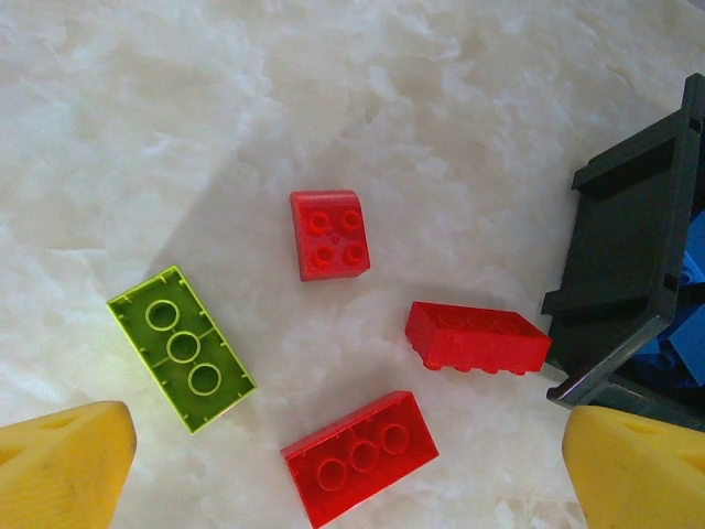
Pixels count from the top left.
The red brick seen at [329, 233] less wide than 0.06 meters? Yes
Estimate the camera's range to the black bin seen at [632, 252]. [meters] Roughly 0.219 meters
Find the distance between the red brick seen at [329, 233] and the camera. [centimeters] Roughly 21.1 centimeters
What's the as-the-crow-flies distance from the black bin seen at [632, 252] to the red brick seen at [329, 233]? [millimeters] Roughly 154 millimeters
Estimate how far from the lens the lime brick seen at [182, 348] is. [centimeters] Roughly 18.4 centimeters
